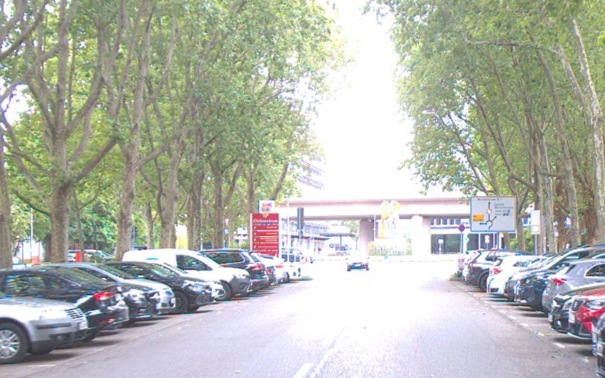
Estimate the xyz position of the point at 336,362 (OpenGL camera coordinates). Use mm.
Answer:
(462, -2285, -14349)

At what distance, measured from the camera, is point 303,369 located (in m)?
13.6

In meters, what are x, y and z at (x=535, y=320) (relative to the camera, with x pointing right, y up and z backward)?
(5.26, -2.84, -23.17)

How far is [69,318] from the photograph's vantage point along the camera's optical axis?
54.9ft

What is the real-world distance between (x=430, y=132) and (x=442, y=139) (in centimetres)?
244

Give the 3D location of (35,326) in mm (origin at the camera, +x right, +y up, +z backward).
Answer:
(-4039, -2010, -16362)

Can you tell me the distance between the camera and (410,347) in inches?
652

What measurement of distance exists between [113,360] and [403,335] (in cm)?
542

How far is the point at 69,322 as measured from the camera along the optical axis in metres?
16.6

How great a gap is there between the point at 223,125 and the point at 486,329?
30261 mm

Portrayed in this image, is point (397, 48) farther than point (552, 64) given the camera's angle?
Yes

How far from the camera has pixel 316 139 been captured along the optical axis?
7791 cm

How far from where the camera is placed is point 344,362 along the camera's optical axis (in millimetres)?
14393

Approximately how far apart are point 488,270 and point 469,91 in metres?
25.4

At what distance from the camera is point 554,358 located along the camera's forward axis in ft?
48.4

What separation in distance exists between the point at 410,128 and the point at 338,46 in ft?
22.9

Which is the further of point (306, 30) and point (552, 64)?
point (306, 30)

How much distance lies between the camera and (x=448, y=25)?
41.1 meters

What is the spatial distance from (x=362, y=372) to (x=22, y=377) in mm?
4709

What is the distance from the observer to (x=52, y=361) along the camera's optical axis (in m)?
16.7
